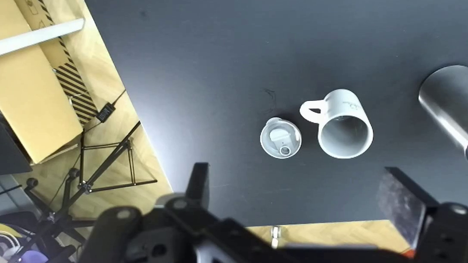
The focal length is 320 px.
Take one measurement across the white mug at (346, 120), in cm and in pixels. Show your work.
Real size ≈ 8.2 cm
Edge pixels: (317, 135), (364, 112)
Size in pixels = sqrt((364 - 317)^2 + (135 - 112)^2) = 52 px
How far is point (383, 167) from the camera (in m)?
0.679
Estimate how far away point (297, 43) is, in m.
0.586
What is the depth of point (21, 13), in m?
1.370
